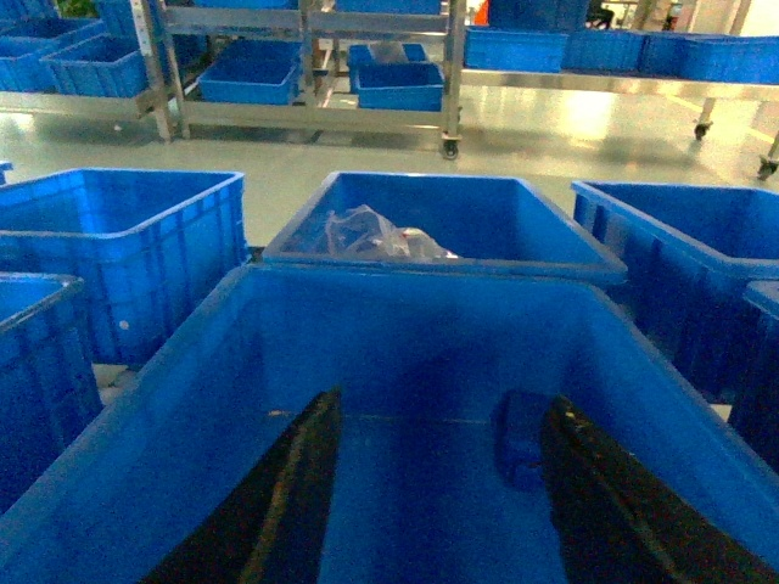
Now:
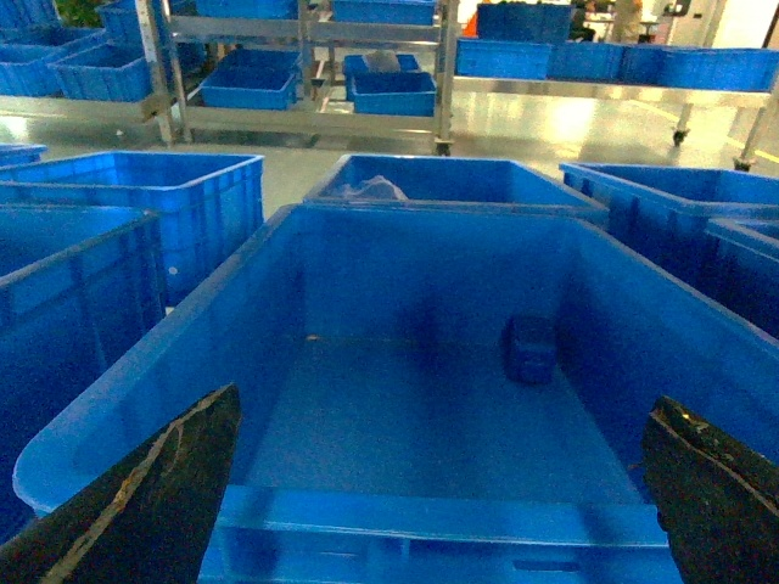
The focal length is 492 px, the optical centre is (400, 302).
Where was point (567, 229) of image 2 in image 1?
[575, 297]
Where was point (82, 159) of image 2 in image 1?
[43, 181]
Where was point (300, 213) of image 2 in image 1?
[254, 277]
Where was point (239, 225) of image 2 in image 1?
[212, 257]
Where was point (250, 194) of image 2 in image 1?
[226, 219]
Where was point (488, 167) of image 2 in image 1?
[491, 186]
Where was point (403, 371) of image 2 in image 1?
[377, 464]
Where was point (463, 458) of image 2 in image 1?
out of view
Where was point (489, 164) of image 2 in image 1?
[493, 184]
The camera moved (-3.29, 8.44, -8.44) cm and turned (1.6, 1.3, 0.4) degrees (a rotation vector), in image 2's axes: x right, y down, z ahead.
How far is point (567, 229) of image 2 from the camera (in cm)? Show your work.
Match in image 1: (575, 297)
Lens distortion: small
Corrected for the turn = (575, 297) rotated by (-1.6, -1.3, -0.4) degrees = (563, 310)
Shift in y = 310 − 229 = 81 px
Pixels from centre = 310 − 302 = 8 px
Depth = (focal length × move down − pixels from centre × move ahead) ÷ shift = (492 × 8.44 − 8 × (-8.44)) ÷ 81 = (4152.48 − (-67.52)) ÷ 81 = 4220 ÷ 81 = 52.1 cm
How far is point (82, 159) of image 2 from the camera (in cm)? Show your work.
Match in image 1: (43, 181)
Lens distortion: small
Corrected for the turn = (43, 181) rotated by (-1.6, -1.3, -0.4) degrees = (27, 196)
Shift in x = 27 − 82 = -55 px
Pixels from centre = 27 − 400 = -373 px
Depth = (focal length × move right − pixels from centre × move ahead) ÷ shift = (492 × (-3.29) − (-373) × (-8.44)) ÷ (-55) = (-1618.68 − 3148.12) ÷ (-55) = -4766.8 ÷ (-55) = 86.7 cm
